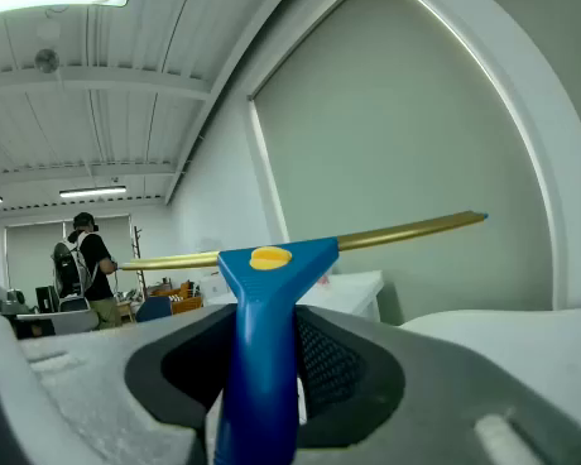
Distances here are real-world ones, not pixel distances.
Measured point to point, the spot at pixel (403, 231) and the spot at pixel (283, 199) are 4.7 feet apart.
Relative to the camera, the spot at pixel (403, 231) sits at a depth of 0.5 feet.
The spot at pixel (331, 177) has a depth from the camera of 3.9 feet.
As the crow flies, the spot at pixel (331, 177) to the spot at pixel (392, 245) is 1.8 feet.
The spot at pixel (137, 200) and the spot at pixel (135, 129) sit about 9.6 feet from each other.
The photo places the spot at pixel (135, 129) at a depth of 5.9 feet.
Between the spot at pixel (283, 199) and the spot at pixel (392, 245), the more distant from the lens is the spot at pixel (283, 199).
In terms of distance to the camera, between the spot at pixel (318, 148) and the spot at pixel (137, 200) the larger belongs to the spot at pixel (137, 200).
